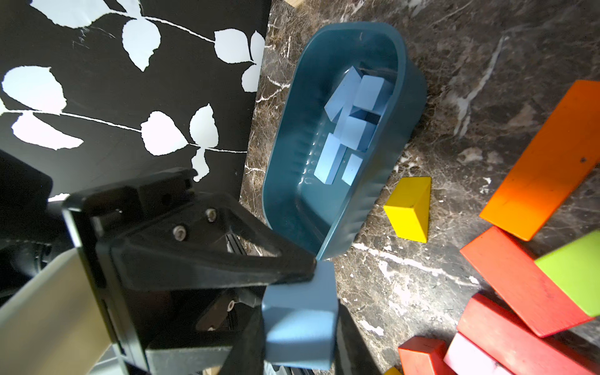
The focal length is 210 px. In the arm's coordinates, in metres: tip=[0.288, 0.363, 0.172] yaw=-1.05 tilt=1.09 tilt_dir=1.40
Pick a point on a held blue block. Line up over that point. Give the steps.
Held blue block: at (299, 317)
Going straight down, the gripper lands at: (446, 271)
Gap right in the image: about 0.011 m (as if seen from straight overhead; perspective puts the point's pixel left of the landing spot)
Gap up in the image: about 0.004 m
Image right, in the arm's axes = (cos(yaw), sin(yaw)) = (cos(-1.05), sin(-1.05)) = (0.498, -0.867)
Image up, in the arm's axes = (-sin(yaw), cos(yaw)) = (0.867, 0.498)
Move = gap right * image right + gap up * image up = 0.011 * (0.498, -0.867) + 0.004 * (0.867, 0.498) = (0.009, -0.008) m
Goal = tip + move = (0.288, 0.363) + (0.009, -0.008) = (0.297, 0.355) m
Length of the move = sqrt(0.009^2 + (-0.008)^2) = 0.012 m
Lined up to begin with (within 0.02 m)? 0.012 < 0.02, so yes
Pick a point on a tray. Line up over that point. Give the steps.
Tray: at (366, 202)
Going straight down, the gripper lands at: (446, 271)
Gap right in the image: about -0.056 m
Gap up in the image: about 0.059 m
Image right, in the arm's axes = (cos(yaw), sin(yaw)) = (cos(-1.05), sin(-1.05)) = (0.498, -0.867)
Image up, in the arm's axes = (-sin(yaw), cos(yaw)) = (0.867, 0.498)
Move = gap right * image right + gap up * image up = -0.056 * (0.498, -0.867) + 0.059 * (0.867, 0.498) = (0.023, 0.078) m
Goal = tip + move = (0.288, 0.363) + (0.023, 0.078) = (0.311, 0.441) m
Length of the move = sqrt(0.023^2 + 0.078^2) = 0.081 m
Lined up to begin with (within 0.02 m)? 0.081 >= 0.02, so no
